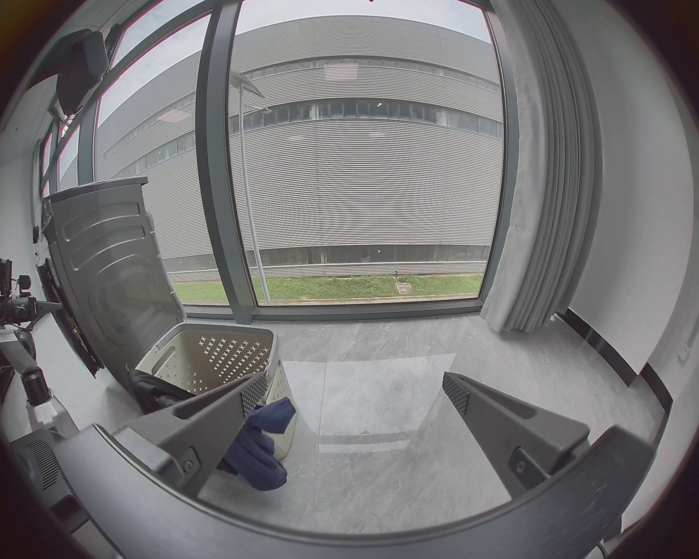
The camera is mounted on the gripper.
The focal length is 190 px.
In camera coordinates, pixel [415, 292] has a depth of 42.7 inches.
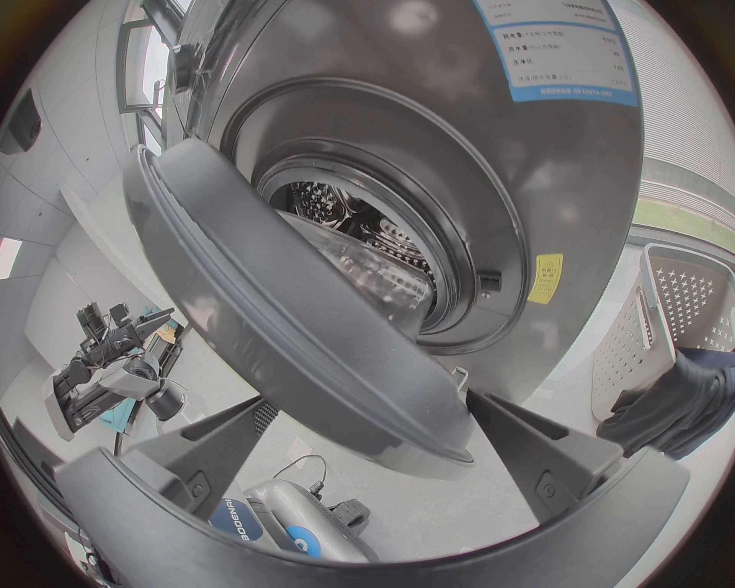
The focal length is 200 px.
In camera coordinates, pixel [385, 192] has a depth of 5.7 inches.
